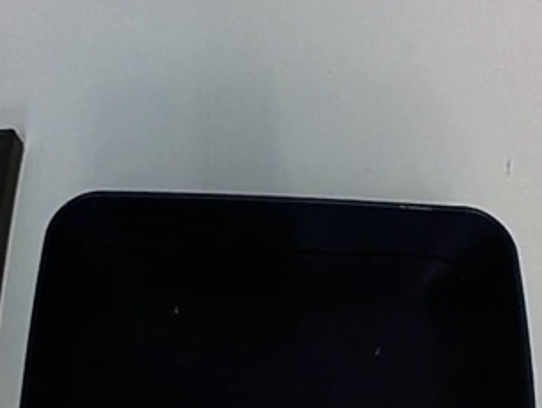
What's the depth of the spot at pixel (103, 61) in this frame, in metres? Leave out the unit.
0.332
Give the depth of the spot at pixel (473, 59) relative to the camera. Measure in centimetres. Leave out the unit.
34.4
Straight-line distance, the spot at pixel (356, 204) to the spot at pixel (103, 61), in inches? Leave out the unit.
7.2
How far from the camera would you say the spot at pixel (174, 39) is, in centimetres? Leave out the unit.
34.0
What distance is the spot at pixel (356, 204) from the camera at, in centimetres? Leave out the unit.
22.9
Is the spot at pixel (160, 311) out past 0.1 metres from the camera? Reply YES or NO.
YES
